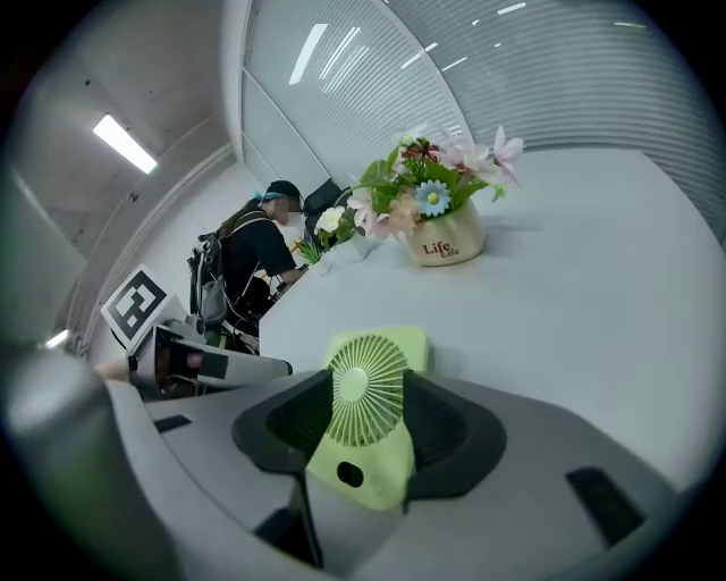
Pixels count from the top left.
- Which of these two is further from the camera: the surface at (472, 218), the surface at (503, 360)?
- the surface at (472, 218)
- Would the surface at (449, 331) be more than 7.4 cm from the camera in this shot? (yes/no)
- yes
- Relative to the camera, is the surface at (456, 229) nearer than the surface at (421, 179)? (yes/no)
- no
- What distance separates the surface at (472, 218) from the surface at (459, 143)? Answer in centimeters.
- ~10.0 cm
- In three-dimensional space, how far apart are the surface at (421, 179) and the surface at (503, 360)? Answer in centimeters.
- ~20.8 cm
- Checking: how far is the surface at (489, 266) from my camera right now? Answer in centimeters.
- ~20.3 cm
